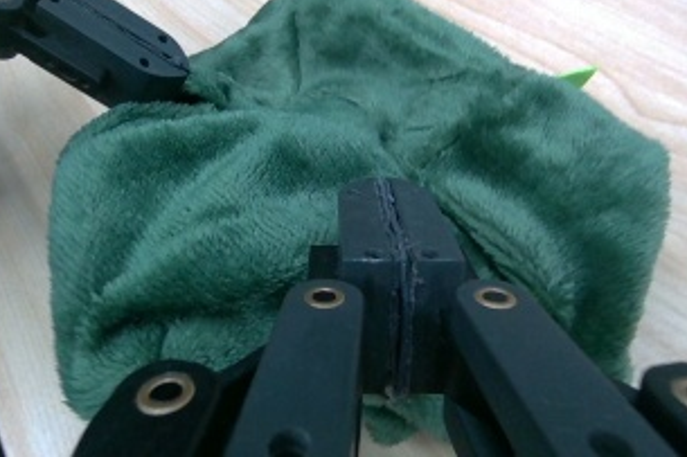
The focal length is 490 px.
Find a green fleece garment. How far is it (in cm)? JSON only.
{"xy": [352, 91], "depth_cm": 14.9}
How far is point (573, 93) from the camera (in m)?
0.112
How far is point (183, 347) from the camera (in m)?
0.090
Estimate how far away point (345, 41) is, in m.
0.164
